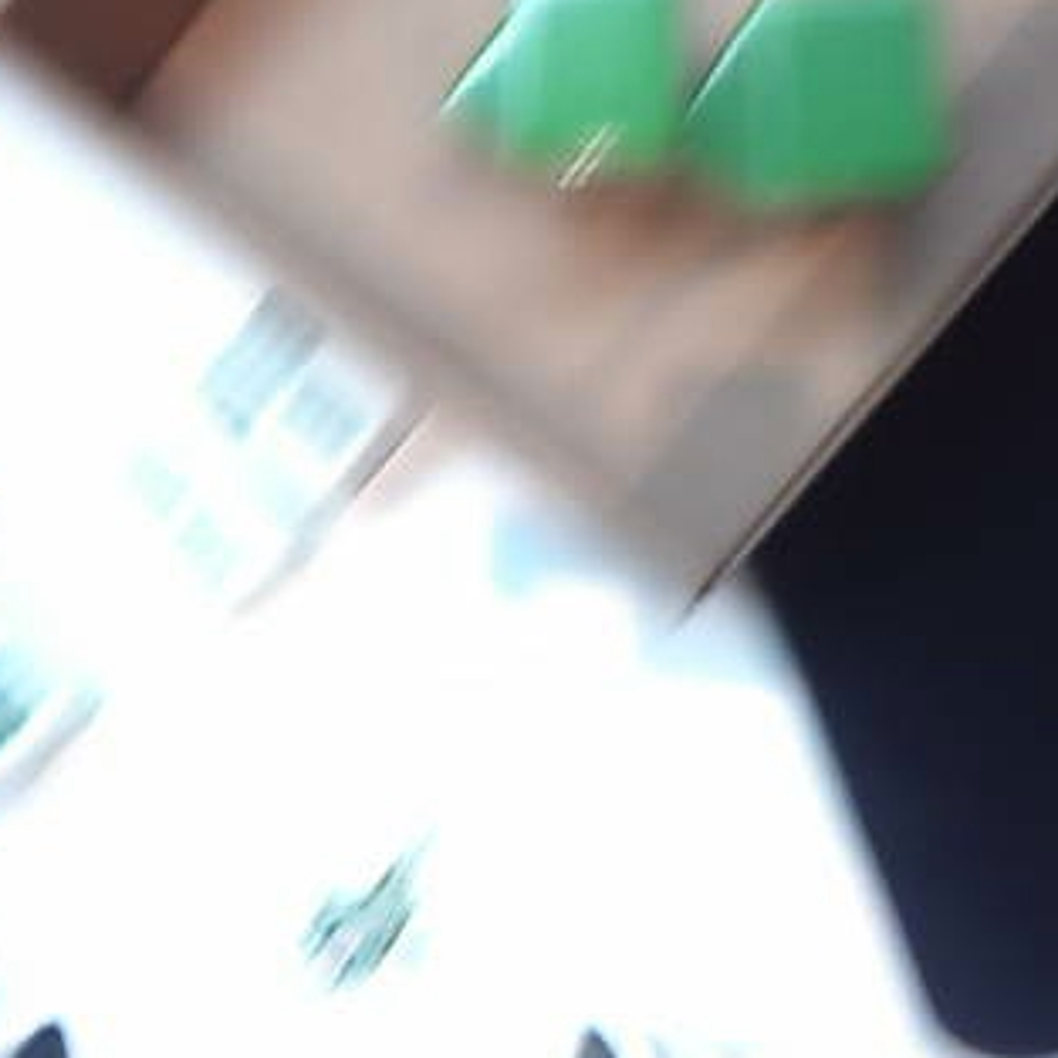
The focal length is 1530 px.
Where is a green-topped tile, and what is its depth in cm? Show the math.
Location: (819, 109)
Opposite edges: (701, 93), (940, 79)
Size in the image = √((940 - 701)² + (93 - 79)²) = 239 px
Actual size ≈ 4.6 cm
Distance = focal length × actual size / size in the image = 1530 × 4.6 / 239 = 29.4 cm
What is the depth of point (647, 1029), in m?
0.34
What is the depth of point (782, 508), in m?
0.33
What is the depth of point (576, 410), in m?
0.35
